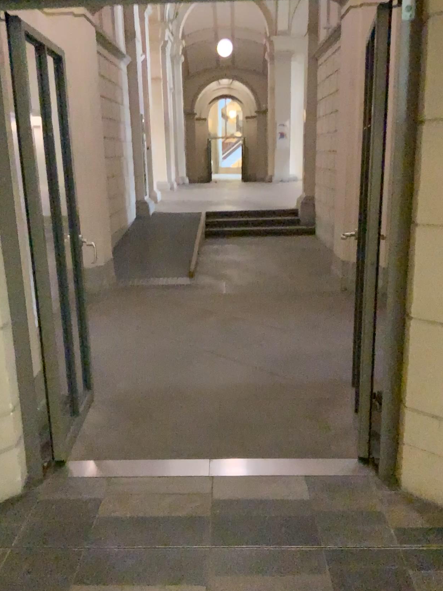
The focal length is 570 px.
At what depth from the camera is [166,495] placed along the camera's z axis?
2635mm

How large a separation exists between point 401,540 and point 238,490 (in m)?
0.74

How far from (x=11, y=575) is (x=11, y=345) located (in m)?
0.94

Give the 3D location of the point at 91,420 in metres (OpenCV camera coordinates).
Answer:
(-0.78, 0.75, 3.40)

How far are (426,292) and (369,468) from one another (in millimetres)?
969

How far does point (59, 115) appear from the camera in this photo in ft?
9.72

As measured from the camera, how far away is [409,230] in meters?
2.42

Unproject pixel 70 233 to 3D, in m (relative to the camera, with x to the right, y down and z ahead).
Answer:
(-0.85, -0.35, 3.17)

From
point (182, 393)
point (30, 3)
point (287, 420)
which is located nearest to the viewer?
point (30, 3)

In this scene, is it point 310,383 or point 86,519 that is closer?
point 86,519

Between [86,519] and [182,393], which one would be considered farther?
[182,393]

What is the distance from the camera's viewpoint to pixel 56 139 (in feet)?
9.69

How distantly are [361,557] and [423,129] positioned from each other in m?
1.70

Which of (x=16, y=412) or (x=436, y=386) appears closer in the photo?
(x=436, y=386)

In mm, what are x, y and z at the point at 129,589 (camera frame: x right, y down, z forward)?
(-336, 1068, 2073)

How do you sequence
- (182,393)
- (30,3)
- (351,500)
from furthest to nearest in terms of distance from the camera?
(182,393) > (351,500) > (30,3)

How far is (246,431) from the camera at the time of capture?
323 centimetres

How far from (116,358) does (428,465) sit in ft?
8.33

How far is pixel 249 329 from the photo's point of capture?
16.1 feet

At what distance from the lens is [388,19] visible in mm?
2332

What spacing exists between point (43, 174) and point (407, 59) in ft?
5.86

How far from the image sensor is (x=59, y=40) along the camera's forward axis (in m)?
4.82

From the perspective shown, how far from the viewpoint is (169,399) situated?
368 centimetres
